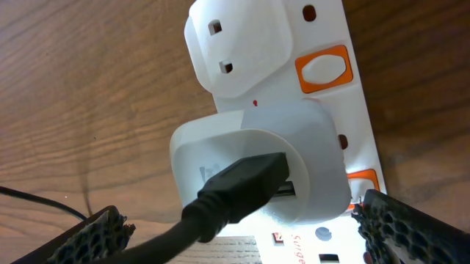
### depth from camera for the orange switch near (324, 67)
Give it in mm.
97 mm

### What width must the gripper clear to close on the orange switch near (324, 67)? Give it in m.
0.021 m

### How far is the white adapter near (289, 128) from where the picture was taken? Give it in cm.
7.6 cm

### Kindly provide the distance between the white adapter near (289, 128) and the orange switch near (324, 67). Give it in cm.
3.8 cm

